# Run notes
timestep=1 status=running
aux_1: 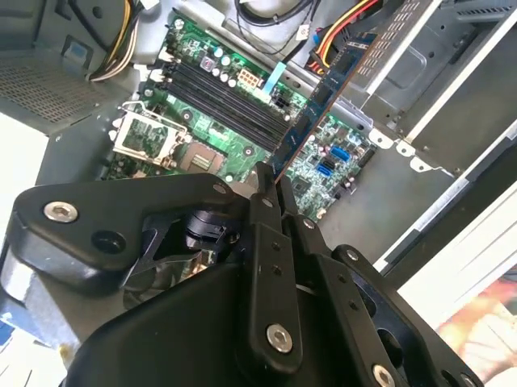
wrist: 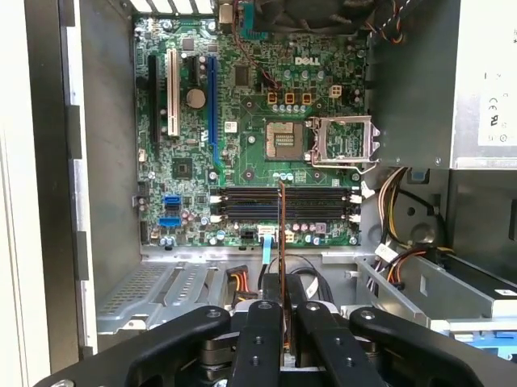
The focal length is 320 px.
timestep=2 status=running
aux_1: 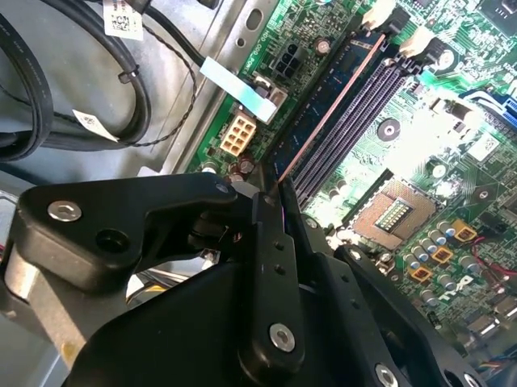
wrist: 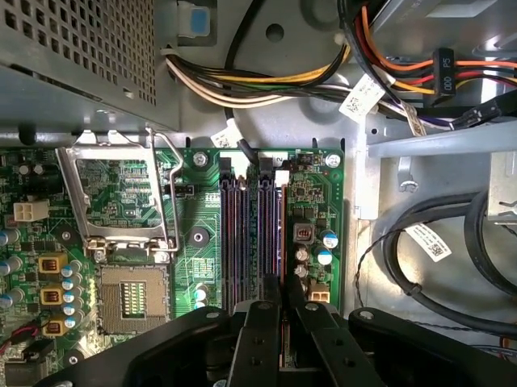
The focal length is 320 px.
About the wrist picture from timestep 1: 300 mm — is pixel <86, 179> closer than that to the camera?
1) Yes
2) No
1
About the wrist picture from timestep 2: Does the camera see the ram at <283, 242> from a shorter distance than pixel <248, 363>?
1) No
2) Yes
1
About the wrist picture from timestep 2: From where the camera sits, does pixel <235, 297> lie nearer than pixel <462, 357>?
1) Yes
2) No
2
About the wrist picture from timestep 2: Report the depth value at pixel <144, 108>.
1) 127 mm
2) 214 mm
1
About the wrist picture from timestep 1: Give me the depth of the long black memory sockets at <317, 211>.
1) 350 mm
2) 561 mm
1
